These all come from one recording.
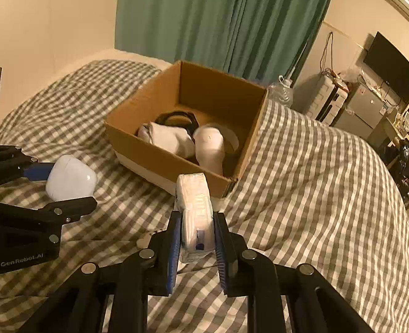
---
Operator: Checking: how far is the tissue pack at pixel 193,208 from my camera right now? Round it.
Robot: 11 cm.
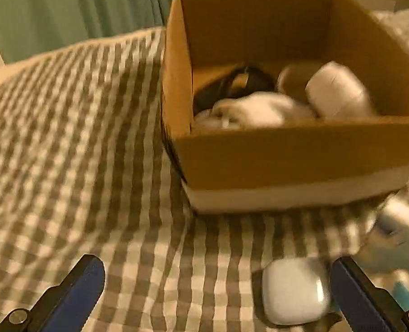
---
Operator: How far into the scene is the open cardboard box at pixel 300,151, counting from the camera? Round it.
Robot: 14 cm.
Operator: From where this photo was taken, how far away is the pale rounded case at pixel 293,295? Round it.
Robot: 16 cm.
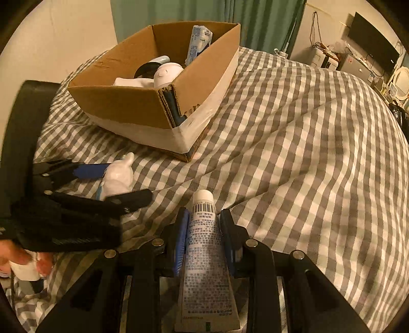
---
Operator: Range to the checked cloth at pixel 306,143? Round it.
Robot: 14 cm.
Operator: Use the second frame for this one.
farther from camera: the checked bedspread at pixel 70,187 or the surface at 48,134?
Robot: The surface at 48,134.
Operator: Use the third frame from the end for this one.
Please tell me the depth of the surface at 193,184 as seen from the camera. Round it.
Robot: 12 cm.
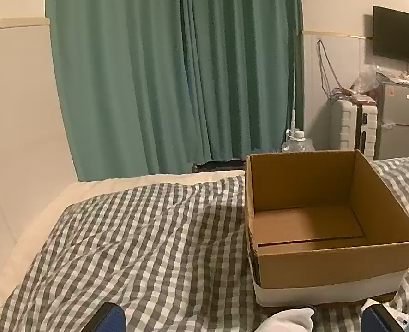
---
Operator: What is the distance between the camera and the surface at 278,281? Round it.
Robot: 26 cm.
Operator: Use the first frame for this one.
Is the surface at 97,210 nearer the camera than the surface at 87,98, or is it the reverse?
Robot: The surface at 97,210.
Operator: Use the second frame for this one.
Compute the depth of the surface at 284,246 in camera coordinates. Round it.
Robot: 20 cm.
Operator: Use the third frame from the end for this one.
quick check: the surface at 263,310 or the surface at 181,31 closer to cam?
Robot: The surface at 263,310.
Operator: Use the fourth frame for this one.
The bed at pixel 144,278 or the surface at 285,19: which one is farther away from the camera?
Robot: The surface at 285,19.
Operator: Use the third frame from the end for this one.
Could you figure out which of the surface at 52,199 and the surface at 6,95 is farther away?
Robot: The surface at 6,95.
